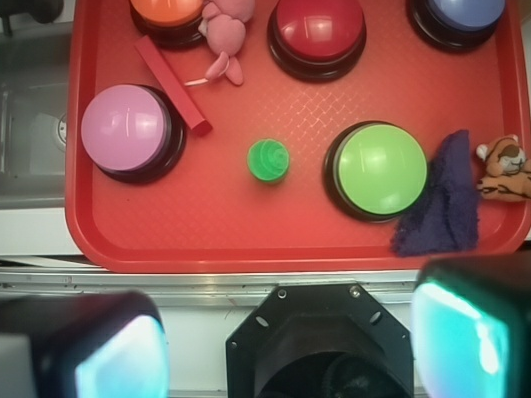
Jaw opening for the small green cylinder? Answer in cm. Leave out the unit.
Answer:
3.0
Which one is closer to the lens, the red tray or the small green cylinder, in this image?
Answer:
small green cylinder
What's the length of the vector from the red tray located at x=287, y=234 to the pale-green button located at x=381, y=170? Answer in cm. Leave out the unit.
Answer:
9.8
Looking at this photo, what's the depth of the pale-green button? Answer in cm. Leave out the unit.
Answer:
25.6
